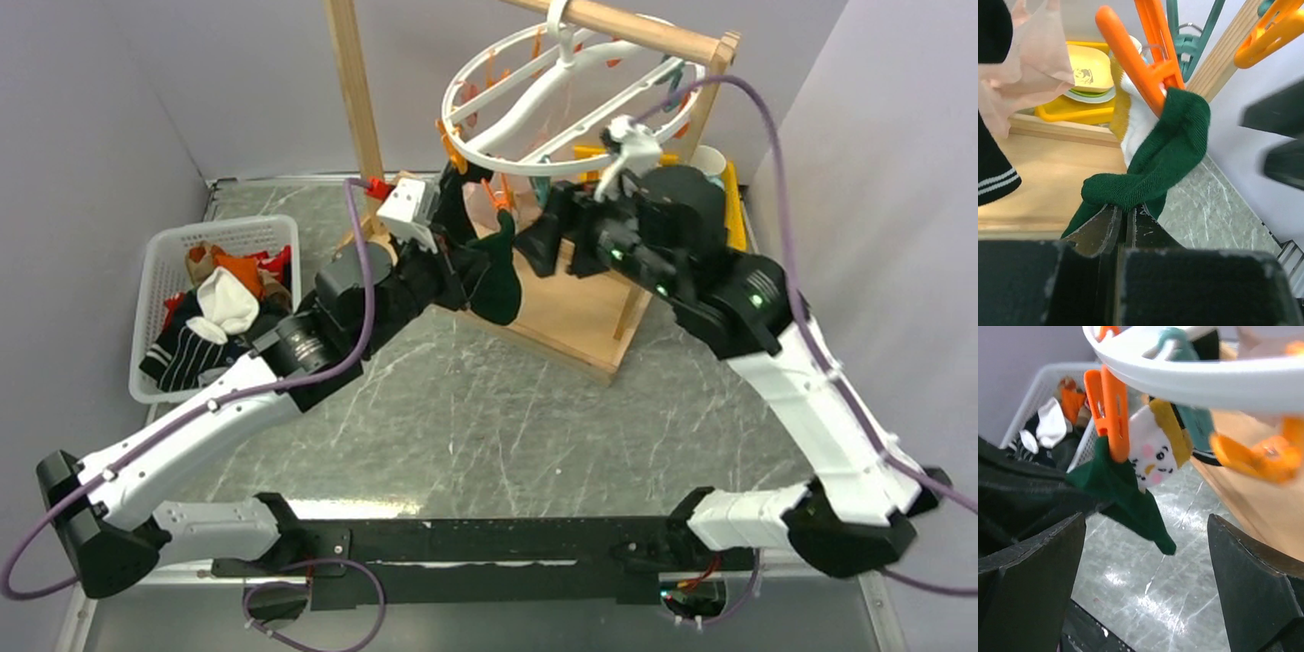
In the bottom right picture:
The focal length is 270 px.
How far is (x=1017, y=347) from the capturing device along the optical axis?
706mm

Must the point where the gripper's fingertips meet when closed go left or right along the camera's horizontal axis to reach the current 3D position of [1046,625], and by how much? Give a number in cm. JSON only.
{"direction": "left", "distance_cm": 3.8}

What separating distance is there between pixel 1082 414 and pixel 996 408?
25.0 centimetres

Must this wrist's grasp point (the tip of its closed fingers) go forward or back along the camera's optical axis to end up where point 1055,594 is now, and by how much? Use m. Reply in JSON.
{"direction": "back", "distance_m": 0.041}

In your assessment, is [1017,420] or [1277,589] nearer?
[1277,589]

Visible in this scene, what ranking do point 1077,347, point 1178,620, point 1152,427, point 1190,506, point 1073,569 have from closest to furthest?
point 1073,569 < point 1152,427 < point 1178,620 < point 1190,506 < point 1077,347

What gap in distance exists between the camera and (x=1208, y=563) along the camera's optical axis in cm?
51.6

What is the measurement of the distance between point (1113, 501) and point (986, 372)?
65.3 centimetres

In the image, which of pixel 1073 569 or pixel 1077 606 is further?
pixel 1077 606

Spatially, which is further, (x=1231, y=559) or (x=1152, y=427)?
(x=1152, y=427)

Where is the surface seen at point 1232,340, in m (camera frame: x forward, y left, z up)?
(0.675, -0.240, 0.388)

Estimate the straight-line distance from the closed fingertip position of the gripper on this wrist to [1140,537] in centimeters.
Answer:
45.1

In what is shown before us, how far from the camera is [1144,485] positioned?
214mm

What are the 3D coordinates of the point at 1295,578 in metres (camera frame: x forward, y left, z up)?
(0.060, -0.036, -0.021)

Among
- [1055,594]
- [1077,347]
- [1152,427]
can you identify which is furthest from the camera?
[1077,347]

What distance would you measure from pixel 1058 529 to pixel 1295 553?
0.471m

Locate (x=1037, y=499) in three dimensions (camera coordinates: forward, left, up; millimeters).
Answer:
(197, 75, -8)

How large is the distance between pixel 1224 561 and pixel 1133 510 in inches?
4.49

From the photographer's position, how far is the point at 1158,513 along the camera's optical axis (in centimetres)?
23.3

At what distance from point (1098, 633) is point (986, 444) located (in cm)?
48.7

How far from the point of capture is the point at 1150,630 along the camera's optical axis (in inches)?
20.34

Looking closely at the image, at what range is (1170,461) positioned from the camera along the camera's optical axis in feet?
0.671

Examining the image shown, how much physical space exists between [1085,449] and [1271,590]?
0.599 m

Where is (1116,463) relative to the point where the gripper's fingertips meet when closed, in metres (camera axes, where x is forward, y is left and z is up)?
(0.042, 0.020, 0.036)

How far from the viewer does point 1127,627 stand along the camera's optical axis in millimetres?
536

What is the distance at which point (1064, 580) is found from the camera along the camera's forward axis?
119 mm

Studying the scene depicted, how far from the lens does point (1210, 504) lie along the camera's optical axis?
21.80 inches
